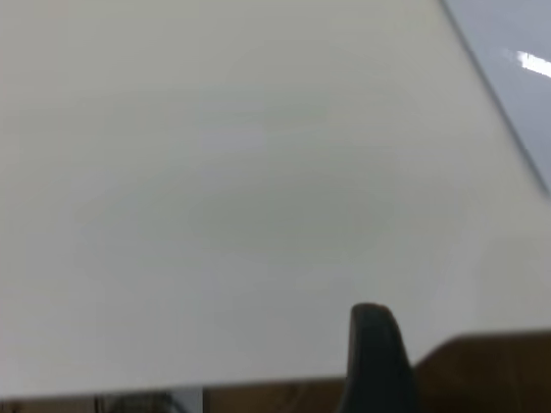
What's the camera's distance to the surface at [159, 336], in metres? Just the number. 0.460
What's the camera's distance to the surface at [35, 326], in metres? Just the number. 0.465
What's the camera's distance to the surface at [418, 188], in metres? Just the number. 0.498
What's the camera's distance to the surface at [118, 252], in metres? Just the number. 0.485
